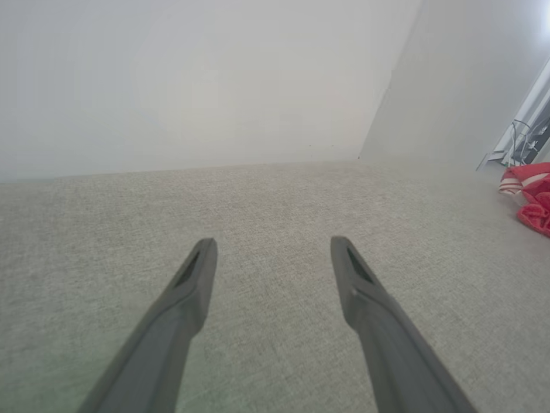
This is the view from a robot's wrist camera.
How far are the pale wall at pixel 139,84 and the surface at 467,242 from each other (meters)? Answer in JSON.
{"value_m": 0.403}
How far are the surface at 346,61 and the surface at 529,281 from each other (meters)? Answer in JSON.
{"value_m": 0.436}
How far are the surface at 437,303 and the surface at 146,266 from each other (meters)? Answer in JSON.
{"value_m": 0.189}
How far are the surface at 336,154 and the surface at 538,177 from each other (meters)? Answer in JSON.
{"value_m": 0.353}
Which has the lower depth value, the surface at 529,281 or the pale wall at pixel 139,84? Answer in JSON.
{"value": "surface at 529,281"}
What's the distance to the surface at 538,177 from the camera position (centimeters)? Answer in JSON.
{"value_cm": 38.7}
